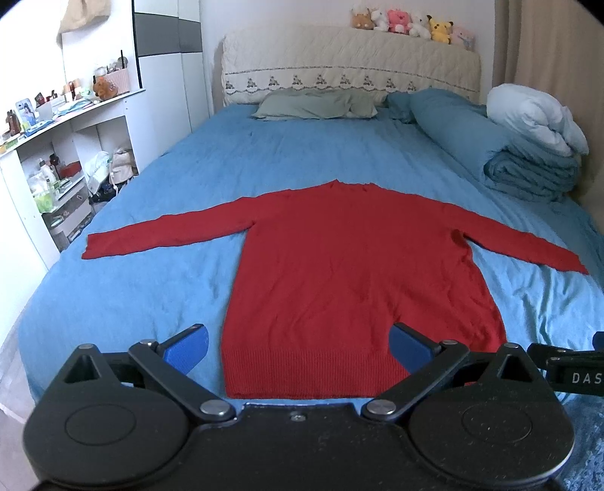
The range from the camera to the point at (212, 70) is 1.6 m.
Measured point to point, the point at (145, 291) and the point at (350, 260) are 0.3 m apart.
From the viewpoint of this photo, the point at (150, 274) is 0.4 m away.
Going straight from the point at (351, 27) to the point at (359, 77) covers 0.4 m.
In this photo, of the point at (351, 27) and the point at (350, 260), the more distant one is the point at (351, 27).
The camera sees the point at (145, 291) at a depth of 0.4 m.
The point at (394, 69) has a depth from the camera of 1.4 m.
